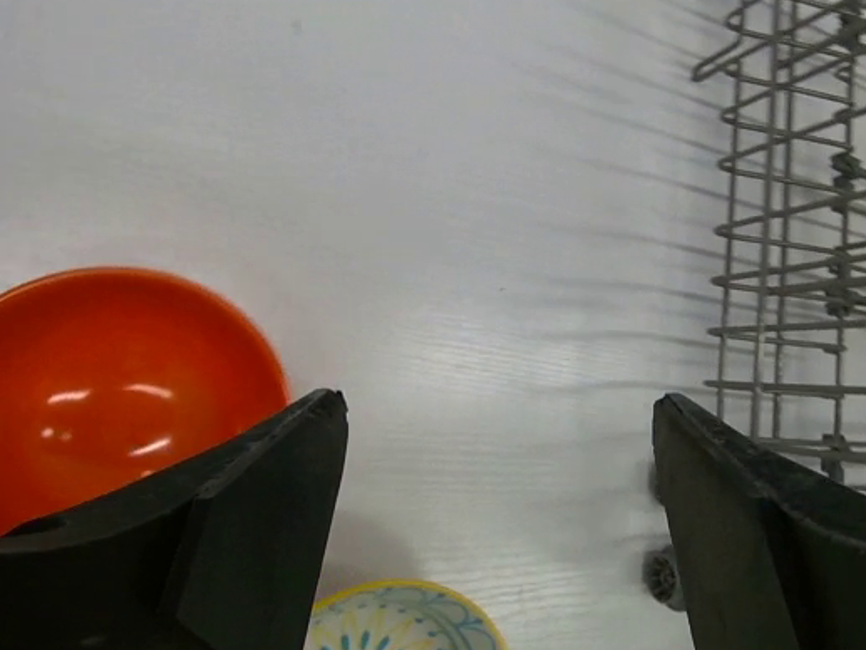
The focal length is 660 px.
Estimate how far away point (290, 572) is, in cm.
11.5
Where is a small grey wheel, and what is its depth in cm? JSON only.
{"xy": [659, 567], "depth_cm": 36.6}
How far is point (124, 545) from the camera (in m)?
0.069
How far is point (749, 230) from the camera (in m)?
0.424
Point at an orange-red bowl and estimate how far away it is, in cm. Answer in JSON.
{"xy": [126, 369], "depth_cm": 24.7}
